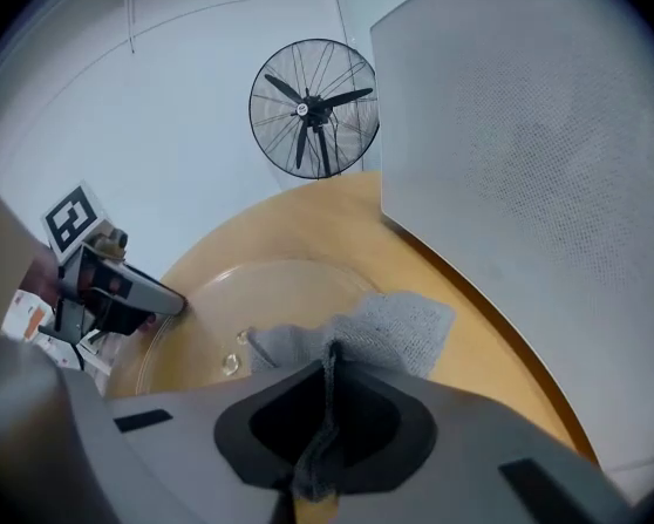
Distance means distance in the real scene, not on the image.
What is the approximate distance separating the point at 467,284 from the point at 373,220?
0.563ft

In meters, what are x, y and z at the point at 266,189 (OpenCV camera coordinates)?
(-0.453, -0.551, 1.260)

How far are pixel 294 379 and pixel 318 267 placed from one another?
0.437 feet

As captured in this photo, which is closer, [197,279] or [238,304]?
[238,304]

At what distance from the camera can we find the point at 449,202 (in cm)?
13.2

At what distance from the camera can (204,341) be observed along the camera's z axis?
145mm

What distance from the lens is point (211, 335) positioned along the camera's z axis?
0.15 m

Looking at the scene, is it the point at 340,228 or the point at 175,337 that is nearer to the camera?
the point at 175,337

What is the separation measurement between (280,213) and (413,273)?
305 millimetres

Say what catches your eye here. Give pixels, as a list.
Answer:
- cloth [381, 332]

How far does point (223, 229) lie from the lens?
0.38m

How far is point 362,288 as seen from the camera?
0.17 meters

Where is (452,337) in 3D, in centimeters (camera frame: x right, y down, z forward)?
(10.0, 5.9, 11.6)

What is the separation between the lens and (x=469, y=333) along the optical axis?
4.47 inches

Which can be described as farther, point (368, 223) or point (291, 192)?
point (291, 192)

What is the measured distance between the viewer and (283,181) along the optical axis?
1.27 m

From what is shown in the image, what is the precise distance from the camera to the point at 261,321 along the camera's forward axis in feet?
0.51

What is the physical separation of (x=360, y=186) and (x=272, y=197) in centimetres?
25.5
